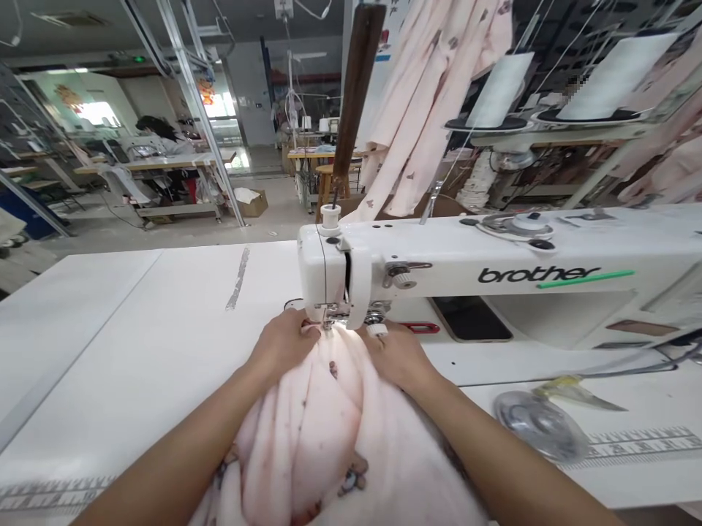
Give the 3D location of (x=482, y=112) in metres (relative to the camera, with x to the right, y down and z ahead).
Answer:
(0.192, -0.305, 0.388)

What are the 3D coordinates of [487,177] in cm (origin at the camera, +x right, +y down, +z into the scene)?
(123.4, -107.3, 243.3)

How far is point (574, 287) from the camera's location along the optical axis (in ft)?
0.766

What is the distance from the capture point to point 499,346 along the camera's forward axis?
34.9cm

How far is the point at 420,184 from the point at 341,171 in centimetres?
81.8

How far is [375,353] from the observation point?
0.267 m

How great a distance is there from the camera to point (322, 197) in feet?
6.134

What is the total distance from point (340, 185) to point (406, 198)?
0.794m

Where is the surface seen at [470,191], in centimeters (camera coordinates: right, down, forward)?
(111.3, -93.2, 248.3)

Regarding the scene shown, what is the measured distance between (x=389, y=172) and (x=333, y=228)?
2.471 feet

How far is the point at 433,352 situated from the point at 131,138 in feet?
8.555

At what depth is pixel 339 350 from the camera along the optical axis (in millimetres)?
309

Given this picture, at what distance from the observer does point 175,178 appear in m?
2.422

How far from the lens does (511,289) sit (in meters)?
0.222

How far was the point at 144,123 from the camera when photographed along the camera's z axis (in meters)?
1.630

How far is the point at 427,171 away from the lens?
0.846m
